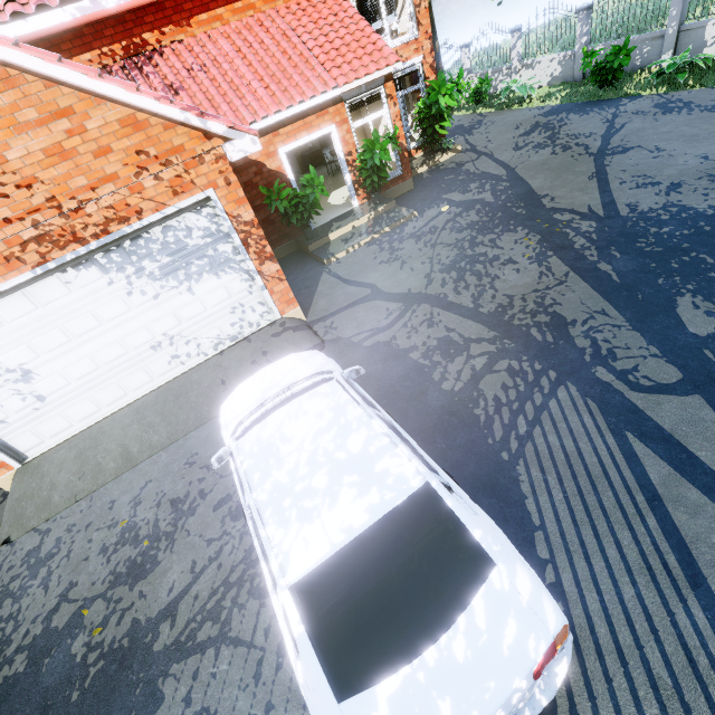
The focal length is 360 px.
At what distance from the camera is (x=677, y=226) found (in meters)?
6.05

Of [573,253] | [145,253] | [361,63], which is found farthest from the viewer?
[361,63]

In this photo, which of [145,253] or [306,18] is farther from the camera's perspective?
[306,18]

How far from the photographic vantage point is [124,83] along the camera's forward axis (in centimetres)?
454

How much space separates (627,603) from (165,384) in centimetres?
698

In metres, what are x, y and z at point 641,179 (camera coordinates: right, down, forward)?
(6.06, -3.80, 7.62)

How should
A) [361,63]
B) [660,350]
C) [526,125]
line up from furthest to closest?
[526,125] > [361,63] > [660,350]

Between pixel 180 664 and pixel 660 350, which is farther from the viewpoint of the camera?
pixel 660 350

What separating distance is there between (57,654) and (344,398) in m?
4.21

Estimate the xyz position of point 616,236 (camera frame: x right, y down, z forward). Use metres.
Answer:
(4.61, -2.16, 6.38)

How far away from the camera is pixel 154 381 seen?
6676mm

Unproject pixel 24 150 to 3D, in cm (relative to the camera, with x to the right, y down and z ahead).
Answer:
(-420, -261, 450)

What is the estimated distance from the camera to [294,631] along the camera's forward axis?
2.22 m

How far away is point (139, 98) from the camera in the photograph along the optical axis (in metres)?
4.59

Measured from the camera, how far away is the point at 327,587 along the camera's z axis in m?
2.87

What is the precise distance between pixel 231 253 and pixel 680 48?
17.1 meters

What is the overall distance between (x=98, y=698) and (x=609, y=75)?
19.2m

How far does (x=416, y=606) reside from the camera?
2271 millimetres

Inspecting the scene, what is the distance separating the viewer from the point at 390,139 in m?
9.68

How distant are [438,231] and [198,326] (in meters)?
5.93

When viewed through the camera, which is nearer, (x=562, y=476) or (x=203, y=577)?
(x=562, y=476)

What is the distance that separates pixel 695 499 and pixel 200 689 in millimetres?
4688

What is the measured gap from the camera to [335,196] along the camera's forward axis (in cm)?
1269
